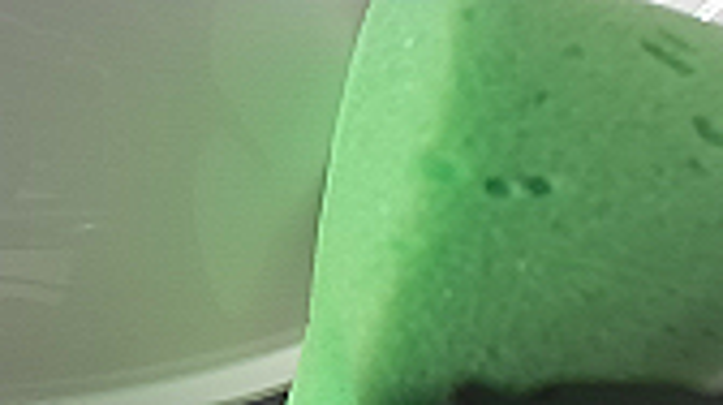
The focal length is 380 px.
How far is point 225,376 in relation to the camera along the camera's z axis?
20.0 centimetres

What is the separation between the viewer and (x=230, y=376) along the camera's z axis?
200 mm
